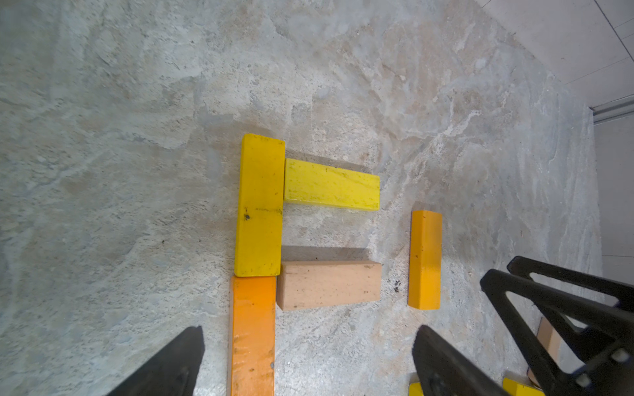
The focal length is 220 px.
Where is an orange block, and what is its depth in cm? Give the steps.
Location: (252, 320)
Endpoints: (231, 335), (274, 336)
Span in the image = sqrt((274 - 231)^2 + (336 - 335)^2) = 43 px
True span ≈ 2.8 cm
Distance = focal length * true span / span in the image = 220 * 2.8 / 43 = 14.3 cm
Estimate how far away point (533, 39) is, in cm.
38.0
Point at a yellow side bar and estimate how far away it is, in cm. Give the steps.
Location: (315, 184)
Endpoints: (330, 206), (334, 167)
Span in the image = sqrt((334 - 330)^2 + (206 - 167)^2) = 39 px
True span ≈ 2.9 cm
Distance = focal length * true span / span in the image = 220 * 2.9 / 39 = 16.4 cm
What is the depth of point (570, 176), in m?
0.407
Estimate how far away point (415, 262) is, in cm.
21.4
